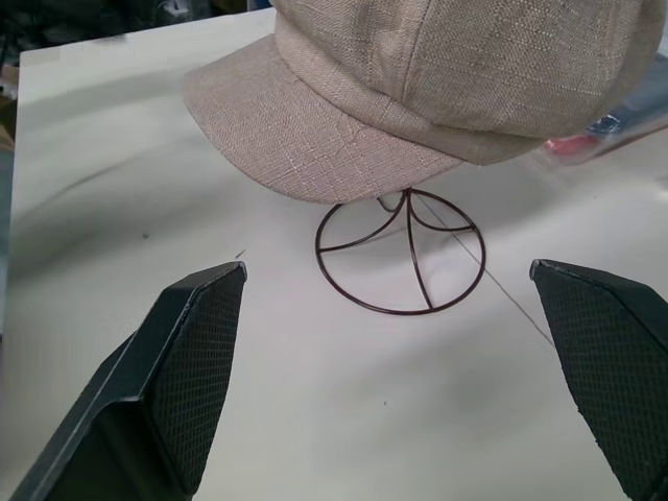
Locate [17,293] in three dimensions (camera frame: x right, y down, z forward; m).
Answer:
(-0.272, 0.038, 0.355)

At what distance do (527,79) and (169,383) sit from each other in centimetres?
15.9

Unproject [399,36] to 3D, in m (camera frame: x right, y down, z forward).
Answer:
(0.026, -0.078, 0.149)

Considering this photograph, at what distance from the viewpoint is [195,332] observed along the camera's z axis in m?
0.071

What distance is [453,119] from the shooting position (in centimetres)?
17.1

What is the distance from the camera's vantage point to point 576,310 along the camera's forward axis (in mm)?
85

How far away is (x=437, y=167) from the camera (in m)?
0.188

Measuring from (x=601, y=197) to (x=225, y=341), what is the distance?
0.466 metres

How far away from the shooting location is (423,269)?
37.1 cm

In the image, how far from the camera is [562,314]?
9.1 cm

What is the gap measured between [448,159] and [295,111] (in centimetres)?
7.8

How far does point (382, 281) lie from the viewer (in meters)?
0.363

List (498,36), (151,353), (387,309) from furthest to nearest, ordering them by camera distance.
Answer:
(387,309)
(498,36)
(151,353)

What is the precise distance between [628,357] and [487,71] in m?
0.119

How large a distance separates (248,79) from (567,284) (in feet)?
0.649

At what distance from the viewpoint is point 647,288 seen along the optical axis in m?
0.074

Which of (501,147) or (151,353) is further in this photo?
(501,147)

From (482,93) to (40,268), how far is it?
1.287 feet

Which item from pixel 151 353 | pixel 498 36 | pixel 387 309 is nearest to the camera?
pixel 151 353

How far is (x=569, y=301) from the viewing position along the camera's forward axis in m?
0.088

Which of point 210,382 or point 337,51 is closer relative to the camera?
point 210,382

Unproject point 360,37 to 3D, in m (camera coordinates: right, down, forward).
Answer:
(0.013, -0.085, 0.163)

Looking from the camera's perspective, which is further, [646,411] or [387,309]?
[387,309]
